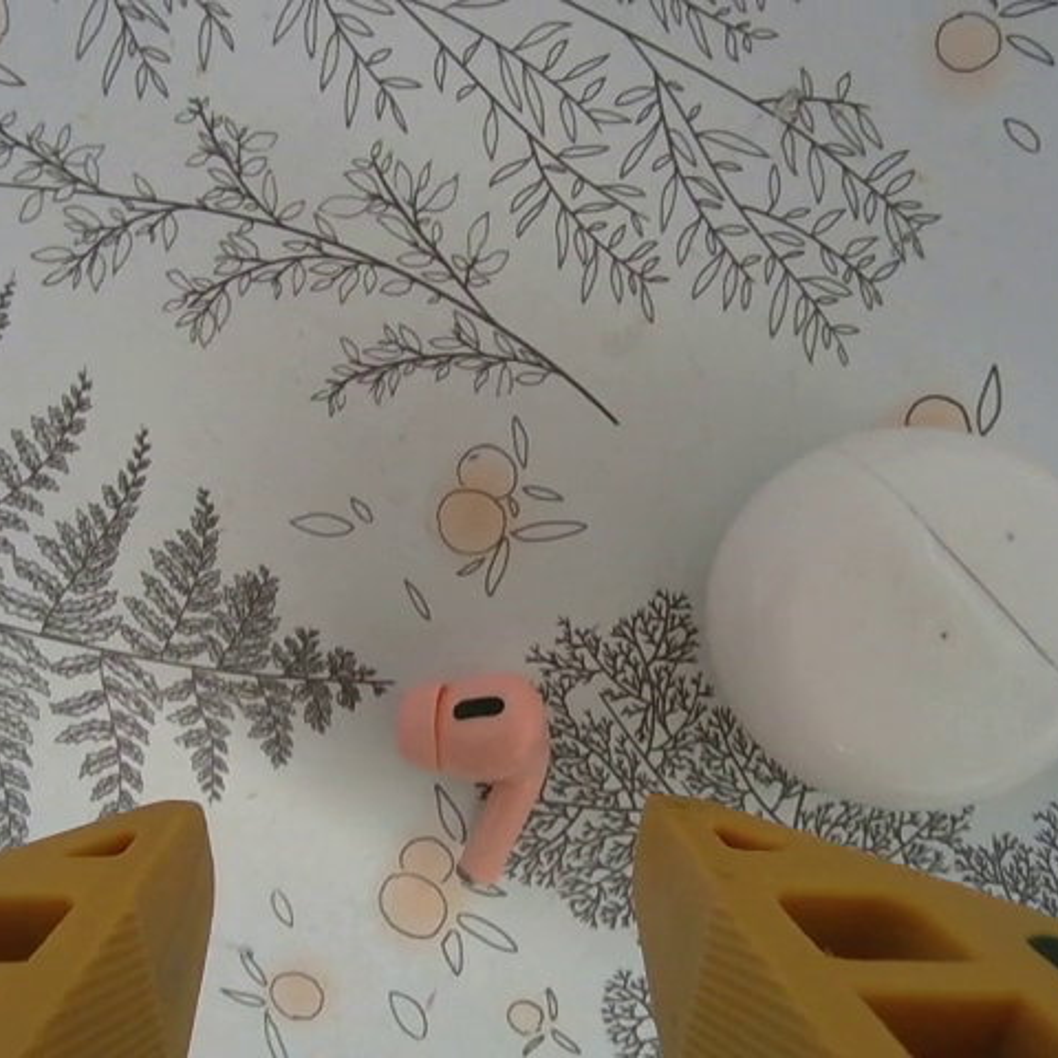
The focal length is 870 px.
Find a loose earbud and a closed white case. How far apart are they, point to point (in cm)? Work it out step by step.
Loose earbud: at (466, 739), depth ≈ 11.9 cm
Closed white case: at (913, 607), depth ≈ 10.4 cm
Gap in the image plane ≈ 5.7 cm
Depth gap = 11.9 - 10.4 = 1.5 cm
Distance = sqrt(gap in the image plane^2 + depth gap^2) = sqrt(5.7^2 + 1.5^2) = 5.9 cm
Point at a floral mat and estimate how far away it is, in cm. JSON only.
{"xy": [45, 331], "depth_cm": 13.2}
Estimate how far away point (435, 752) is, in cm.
12.1
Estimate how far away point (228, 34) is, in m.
0.13
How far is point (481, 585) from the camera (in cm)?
12.9
